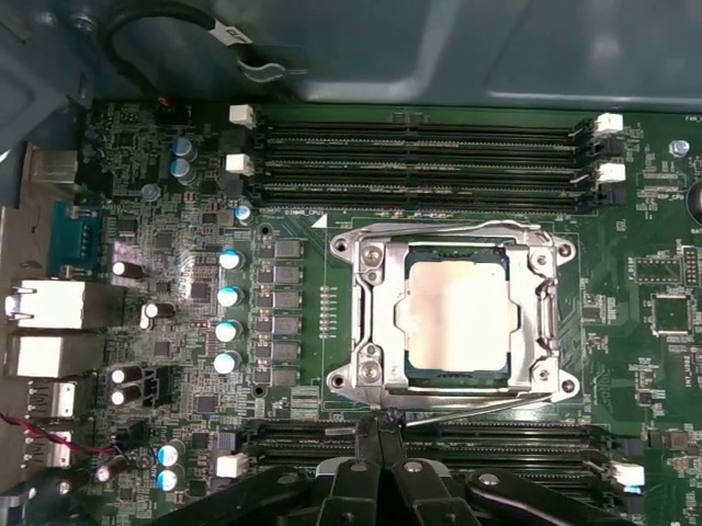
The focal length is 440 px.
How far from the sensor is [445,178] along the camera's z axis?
0.611ft

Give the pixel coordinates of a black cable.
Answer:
[165, 10]

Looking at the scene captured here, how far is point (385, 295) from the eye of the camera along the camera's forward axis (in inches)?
6.96

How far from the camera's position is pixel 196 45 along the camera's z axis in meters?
0.155

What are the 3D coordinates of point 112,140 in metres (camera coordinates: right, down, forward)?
(-0.104, -0.056, 0.190)

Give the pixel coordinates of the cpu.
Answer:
(455, 315)

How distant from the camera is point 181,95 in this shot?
0.189m

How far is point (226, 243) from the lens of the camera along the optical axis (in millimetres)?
185

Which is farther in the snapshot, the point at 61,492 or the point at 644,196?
the point at 644,196

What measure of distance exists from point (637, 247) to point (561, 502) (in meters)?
0.136

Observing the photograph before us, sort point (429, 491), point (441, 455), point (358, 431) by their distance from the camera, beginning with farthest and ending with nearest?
point (441, 455) > point (358, 431) > point (429, 491)

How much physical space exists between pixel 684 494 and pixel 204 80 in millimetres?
259

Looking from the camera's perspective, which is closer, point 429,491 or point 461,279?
point 429,491

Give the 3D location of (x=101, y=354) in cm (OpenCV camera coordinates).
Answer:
(-10.2, 3.5, 17.8)

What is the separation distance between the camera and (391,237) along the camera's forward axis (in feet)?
0.599

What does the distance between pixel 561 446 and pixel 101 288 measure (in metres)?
0.192

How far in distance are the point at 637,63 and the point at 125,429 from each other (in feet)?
0.778

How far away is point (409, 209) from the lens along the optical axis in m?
0.186

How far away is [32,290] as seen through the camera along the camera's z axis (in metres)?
0.152
